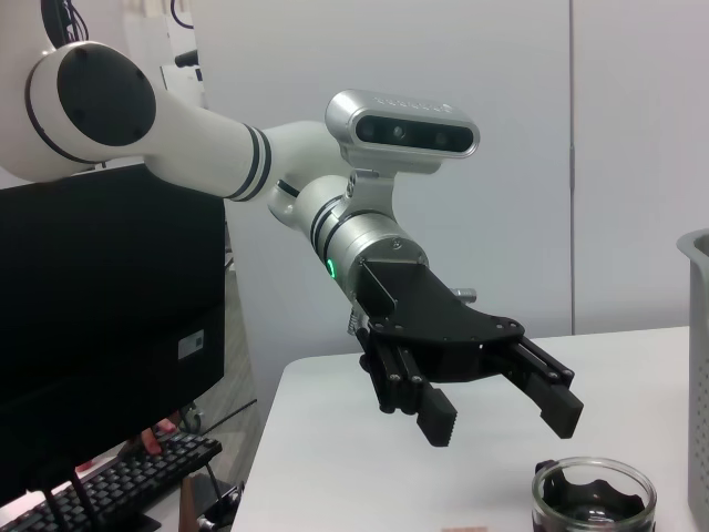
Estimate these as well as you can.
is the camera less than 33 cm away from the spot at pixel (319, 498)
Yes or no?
no
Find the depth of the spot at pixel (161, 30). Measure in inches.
approximately 99.4 in
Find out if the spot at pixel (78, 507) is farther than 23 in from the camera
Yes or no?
yes
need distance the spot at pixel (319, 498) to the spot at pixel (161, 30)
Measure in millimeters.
approximately 2370 mm
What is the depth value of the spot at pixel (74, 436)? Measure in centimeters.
approximately 79.5 cm
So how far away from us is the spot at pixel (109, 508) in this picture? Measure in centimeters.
approximately 84.7 cm
